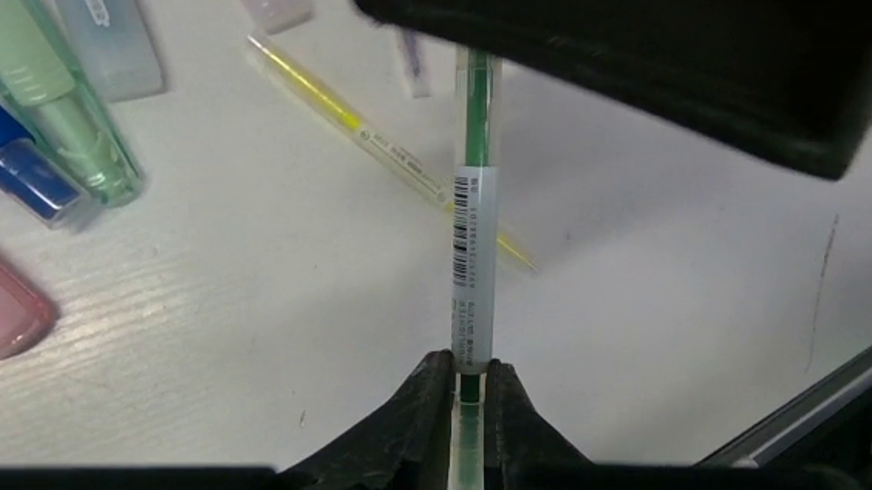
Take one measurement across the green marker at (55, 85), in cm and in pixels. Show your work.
Physical size ≈ 2.5 cm
Endpoints: (14, 111), (81, 70)
Size in the image = √((81 − 14)² + (111 − 70)²) = 79 px
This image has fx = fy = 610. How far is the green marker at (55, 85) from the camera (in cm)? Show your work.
Depth = focal length × physical size ÷ size in the image = 610 × 2.5 ÷ 79 = 19.3 cm
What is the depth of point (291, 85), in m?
0.242
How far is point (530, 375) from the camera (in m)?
0.281
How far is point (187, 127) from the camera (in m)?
0.227
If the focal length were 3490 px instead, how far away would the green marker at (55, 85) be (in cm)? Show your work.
Depth = focal length × physical size ÷ size in the image = 3490 × 2.5 ÷ 79 = 110.4 cm
